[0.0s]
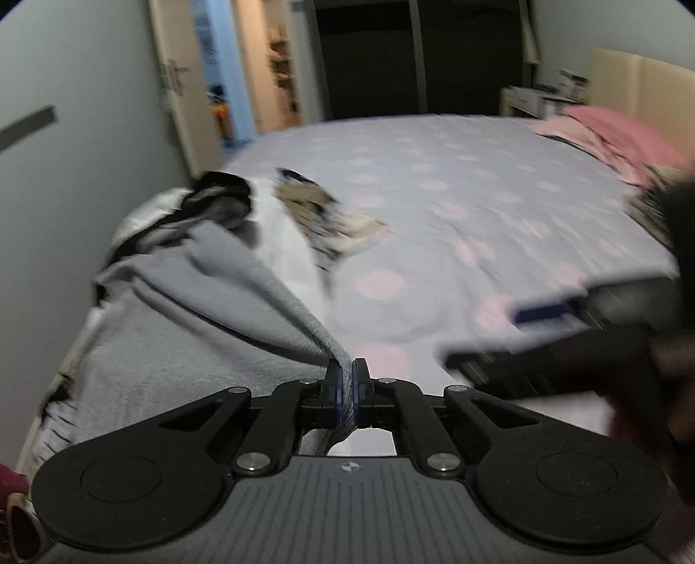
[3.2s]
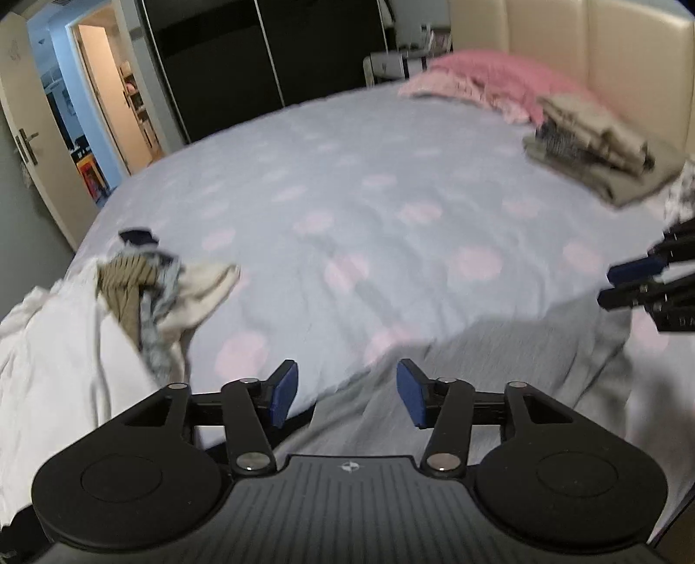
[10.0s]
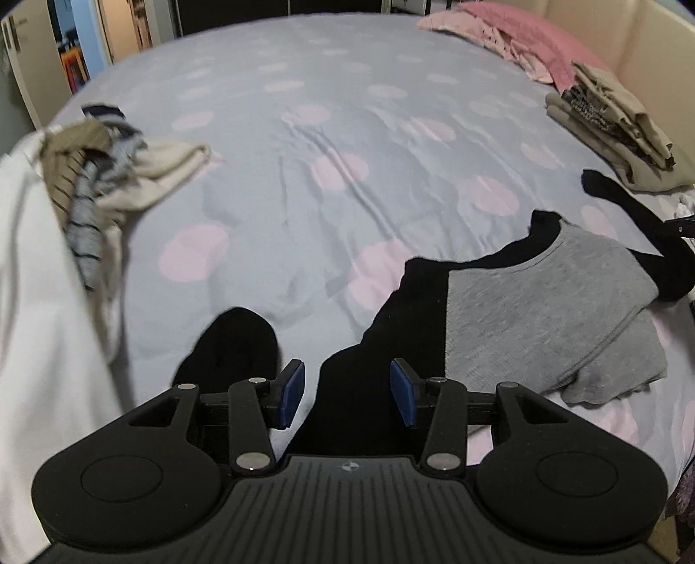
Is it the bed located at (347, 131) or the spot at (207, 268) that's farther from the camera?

The bed located at (347, 131).

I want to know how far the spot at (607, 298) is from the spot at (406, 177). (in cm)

24.0 cm.

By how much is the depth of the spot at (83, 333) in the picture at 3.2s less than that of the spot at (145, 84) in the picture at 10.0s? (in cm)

32.1 cm.

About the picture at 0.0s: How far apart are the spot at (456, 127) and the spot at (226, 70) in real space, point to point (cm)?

334.4 cm.

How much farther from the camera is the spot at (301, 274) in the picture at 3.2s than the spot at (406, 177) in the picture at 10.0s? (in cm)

11.2 cm.

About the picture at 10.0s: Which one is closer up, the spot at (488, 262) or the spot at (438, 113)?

The spot at (488, 262).

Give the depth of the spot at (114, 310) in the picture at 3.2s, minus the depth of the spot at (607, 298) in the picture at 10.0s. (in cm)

9.5 cm.

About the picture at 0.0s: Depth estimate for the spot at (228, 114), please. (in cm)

330.4 cm.

